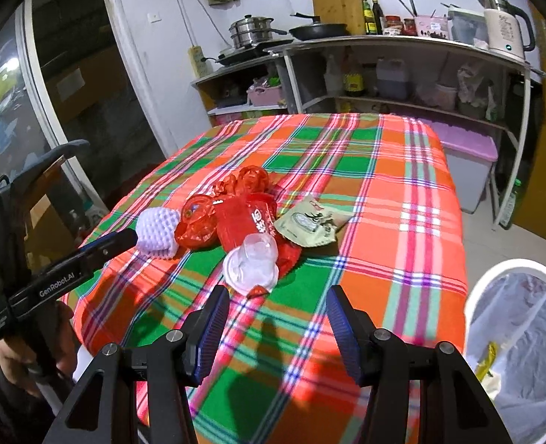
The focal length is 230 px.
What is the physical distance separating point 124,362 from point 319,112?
1311 mm

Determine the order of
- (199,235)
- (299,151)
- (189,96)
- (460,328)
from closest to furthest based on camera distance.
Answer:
(460,328)
(199,235)
(299,151)
(189,96)

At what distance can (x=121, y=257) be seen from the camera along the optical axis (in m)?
0.269

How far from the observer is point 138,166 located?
99.59 inches

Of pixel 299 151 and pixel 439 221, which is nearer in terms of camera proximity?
pixel 439 221

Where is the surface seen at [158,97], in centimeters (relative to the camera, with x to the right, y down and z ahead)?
(-71.3, -78.9, 115.5)

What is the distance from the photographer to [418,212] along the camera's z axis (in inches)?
7.87

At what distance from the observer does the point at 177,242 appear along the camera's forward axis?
23.0 centimetres

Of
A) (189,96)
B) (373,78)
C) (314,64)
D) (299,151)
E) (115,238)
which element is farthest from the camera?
(189,96)

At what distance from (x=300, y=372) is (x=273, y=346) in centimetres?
2.9

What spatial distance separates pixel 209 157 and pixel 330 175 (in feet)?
0.910

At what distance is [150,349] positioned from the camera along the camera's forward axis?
64 millimetres

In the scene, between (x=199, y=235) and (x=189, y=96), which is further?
(x=189, y=96)

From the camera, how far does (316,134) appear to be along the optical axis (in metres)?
0.402

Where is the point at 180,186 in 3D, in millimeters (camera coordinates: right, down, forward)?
(-164, -63, 381)

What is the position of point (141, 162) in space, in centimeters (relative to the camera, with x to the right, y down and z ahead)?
(-169.1, -78.3, 254.6)

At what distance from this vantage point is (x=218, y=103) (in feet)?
4.545

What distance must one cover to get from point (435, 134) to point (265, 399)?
46.8 cm

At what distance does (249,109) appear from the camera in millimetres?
1180

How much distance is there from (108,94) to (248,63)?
225.4 cm

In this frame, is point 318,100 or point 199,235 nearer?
point 199,235

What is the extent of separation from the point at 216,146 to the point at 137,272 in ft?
1.148

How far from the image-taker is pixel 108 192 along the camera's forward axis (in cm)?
232.7
